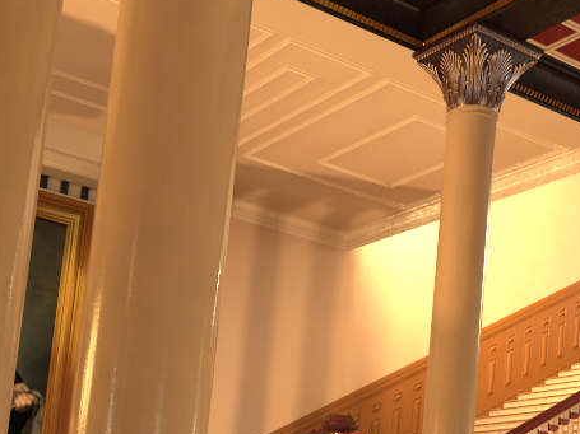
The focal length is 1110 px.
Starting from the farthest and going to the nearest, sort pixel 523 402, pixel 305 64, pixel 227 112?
pixel 523 402
pixel 305 64
pixel 227 112

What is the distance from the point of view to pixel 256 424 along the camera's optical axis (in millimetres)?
12595

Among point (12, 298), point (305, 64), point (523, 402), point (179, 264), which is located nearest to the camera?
point (12, 298)

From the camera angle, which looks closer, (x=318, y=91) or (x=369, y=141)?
(x=318, y=91)

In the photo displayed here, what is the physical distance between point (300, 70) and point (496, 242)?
6.37 meters

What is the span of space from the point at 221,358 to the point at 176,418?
997 centimetres

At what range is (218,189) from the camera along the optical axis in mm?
2862

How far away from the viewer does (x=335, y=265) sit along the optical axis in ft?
45.2

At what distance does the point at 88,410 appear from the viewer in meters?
2.63

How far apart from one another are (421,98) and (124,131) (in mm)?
7625

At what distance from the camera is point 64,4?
917cm

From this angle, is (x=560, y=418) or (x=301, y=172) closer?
(x=560, y=418)

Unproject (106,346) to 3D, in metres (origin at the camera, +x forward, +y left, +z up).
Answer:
(2.67, 0.44, -0.31)

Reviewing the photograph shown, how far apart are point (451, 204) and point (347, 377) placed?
19.3ft

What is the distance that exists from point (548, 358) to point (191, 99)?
44.2ft

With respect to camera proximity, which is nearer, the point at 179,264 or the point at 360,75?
the point at 179,264

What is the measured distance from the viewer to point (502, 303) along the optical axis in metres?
15.3

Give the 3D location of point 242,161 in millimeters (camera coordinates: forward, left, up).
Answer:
(11953, 510, 565)

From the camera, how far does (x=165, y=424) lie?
8.55 feet

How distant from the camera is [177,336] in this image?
2.68 m

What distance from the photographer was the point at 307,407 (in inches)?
514

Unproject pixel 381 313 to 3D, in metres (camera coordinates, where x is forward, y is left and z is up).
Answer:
(14.02, -1.17, -1.21)

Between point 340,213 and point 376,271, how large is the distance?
1.24m
